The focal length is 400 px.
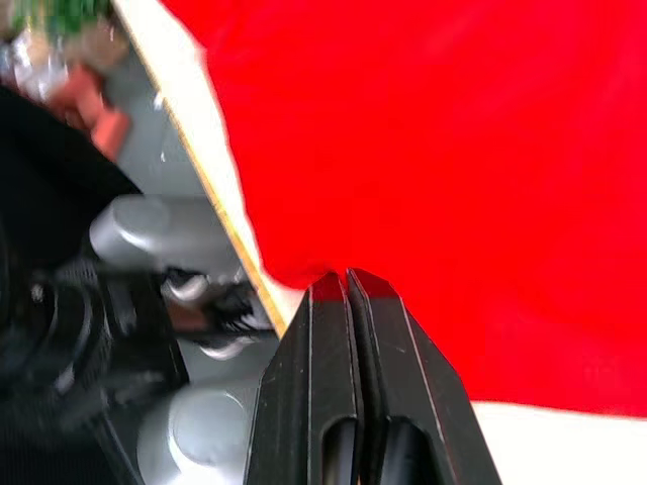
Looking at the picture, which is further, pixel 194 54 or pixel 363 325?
pixel 194 54

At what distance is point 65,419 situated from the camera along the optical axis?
0.886 feet

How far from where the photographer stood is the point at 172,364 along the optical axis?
321 millimetres

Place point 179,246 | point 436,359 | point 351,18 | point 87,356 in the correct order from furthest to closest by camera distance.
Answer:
point 179,246, point 87,356, point 351,18, point 436,359

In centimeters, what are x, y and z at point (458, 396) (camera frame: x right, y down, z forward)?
(2.1, 2.4, 6.0)

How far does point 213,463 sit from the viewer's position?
10.83 inches

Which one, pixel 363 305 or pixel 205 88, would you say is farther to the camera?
pixel 205 88

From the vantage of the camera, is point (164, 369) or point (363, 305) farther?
point (164, 369)

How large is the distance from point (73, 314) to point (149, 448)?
10.9cm

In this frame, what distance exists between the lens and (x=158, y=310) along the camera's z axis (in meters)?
0.341

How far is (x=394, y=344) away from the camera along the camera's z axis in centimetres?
6.6

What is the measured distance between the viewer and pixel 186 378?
0.326m

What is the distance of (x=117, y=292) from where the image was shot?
317 millimetres

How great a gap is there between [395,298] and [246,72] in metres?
0.164

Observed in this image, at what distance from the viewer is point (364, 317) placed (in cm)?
7.2

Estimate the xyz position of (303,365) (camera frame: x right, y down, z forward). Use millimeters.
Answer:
(-3, 20, 62)

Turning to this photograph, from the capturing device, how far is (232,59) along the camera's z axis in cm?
20.5

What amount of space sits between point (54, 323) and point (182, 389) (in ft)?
0.338

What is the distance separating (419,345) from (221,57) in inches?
7.68

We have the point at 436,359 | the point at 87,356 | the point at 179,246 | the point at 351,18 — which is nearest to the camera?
the point at 436,359

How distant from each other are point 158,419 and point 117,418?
0.092ft

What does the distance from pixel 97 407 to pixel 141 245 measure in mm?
186

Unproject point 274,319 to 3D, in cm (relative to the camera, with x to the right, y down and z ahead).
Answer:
(-1.7, 2.8, 13.8)
